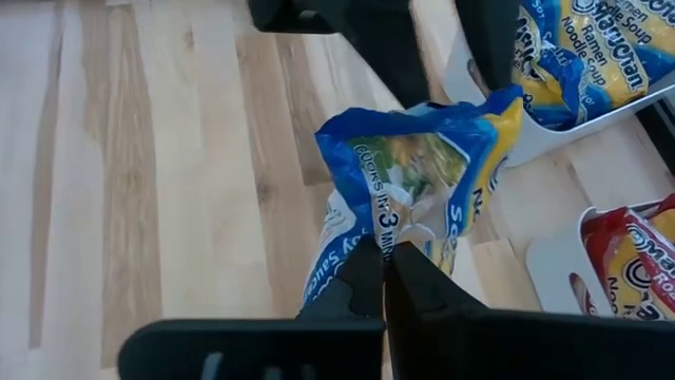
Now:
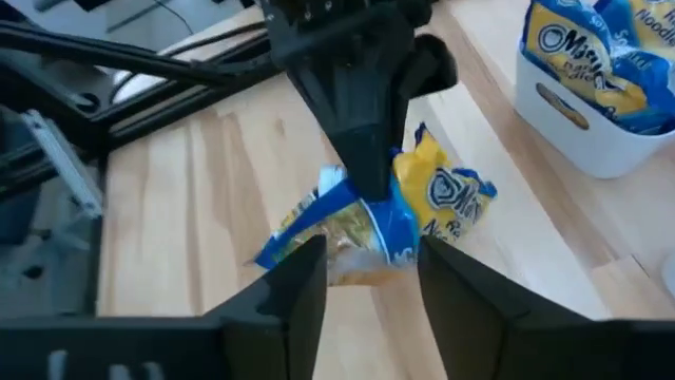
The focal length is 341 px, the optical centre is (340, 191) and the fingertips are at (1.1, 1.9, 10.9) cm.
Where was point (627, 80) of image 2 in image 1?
[548, 73]
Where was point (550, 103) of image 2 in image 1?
[475, 82]
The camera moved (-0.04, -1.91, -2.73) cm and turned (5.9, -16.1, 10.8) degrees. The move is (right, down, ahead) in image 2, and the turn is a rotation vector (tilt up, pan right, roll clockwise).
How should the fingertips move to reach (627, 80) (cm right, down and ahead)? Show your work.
In image 1: (548, 73)
Lens distortion: small
Without the rotation = (548, 73) rotated by (-5.9, 16.1, -10.8) degrees = (666, 34)
Parallax in y = 34 - 80 = -46 px
Pixels from centre = 34 - 191 = -157 px
Depth = (focal length * move down - pixels from centre * move ahead) / parallax = (341 * (-1.91) - (-157) * (-2.73)) / (-46) = (-651.31 - 428.61) / (-46) = -1079.92 / (-46) = 23.5 cm
Right of the camera ~ 20.1 cm
Down from the camera ~ -7.7 cm
Offset = (right, down, depth) - fingertips = (20.1, -7.7, 23.5) - (1.1, 1.9, 10.9) = (19.0, -9.6, 12.6) cm
Between the fingers? no
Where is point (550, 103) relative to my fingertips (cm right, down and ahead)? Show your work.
In image 1: (475, 82)
Lens distortion: small
Without the rotation = (475, 82) rotated by (-5.9, 16.1, -10.8) degrees = (571, 70)
Parallax in y = 70 - 103 = -33 px
Pixels from centre = 70 - 191 = -121 px
Depth = (focal length * move down - pixels from centre * move ahead) / parallax = (341 * (-1.91) - (-121) * (-2.73)) / (-33) = (-651.31 - 330.33) / (-33) = -981.64 / (-33) = 29.7 cm
Right of the camera ~ 18.5 cm
Down from the camera ~ -7.7 cm
Offset = (right, down, depth) - fingertips = (18.5, -7.7, 29.7) - (1.1, 1.9, 10.9) = (17.4, -9.6, 18.8) cm
Between the fingers? no
